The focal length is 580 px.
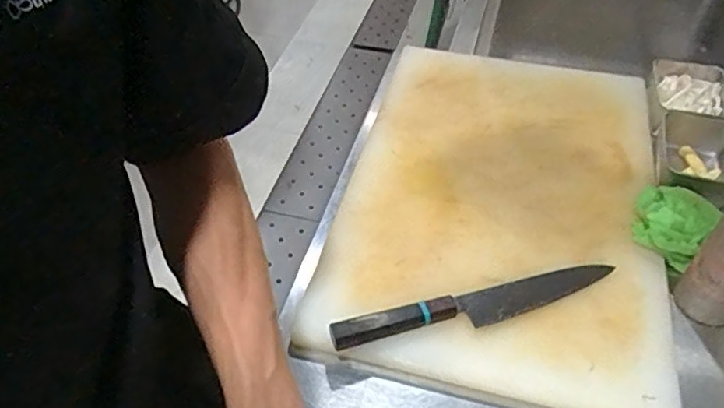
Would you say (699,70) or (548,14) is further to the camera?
(548,14)

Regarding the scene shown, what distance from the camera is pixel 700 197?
69.7 centimetres

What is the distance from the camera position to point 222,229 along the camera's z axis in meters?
0.439

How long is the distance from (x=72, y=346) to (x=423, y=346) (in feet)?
1.212

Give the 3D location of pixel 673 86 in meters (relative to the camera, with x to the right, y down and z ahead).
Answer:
(0.476, -0.181, 0.884)

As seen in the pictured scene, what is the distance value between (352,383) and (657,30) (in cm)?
87.1

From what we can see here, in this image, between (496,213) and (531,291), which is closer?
(531,291)

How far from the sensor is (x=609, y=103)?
35.12 inches

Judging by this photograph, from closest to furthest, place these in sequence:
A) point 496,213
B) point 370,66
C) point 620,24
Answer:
point 496,213
point 620,24
point 370,66

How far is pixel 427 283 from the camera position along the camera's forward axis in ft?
2.125

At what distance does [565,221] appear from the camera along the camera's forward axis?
0.720 meters

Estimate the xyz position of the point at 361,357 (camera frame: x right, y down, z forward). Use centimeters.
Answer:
(0.0, 16.2, 61.2)

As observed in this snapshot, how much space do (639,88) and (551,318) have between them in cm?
48.4

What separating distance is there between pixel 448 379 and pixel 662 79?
2.017 feet

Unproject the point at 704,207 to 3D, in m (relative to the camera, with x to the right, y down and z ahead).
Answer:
(0.407, 0.004, 0.684)

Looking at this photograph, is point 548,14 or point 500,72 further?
point 548,14

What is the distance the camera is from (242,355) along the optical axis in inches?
15.97

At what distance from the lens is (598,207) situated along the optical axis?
736 millimetres

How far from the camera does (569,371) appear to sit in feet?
1.931

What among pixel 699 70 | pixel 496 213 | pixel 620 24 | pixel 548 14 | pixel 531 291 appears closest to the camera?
pixel 531 291

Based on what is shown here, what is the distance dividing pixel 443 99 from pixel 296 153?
1.232 m

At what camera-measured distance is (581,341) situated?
0.606 meters

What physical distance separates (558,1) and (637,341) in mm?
927
